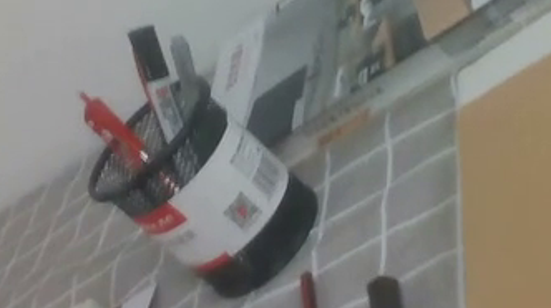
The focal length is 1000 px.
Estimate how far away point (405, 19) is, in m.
0.62
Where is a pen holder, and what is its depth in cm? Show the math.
Pixel: (211, 194)
Opposite edges: (165, 245), (252, 137)
Size in pixels = √((252 - 165)² + (245 - 137)²) = 139 px
True size ≈ 7.6 cm
Distance = focal length × true size / size in pixels = 1000 × 7.6 / 139 = 54.7 cm
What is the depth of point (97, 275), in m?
0.72
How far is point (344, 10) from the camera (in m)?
0.71
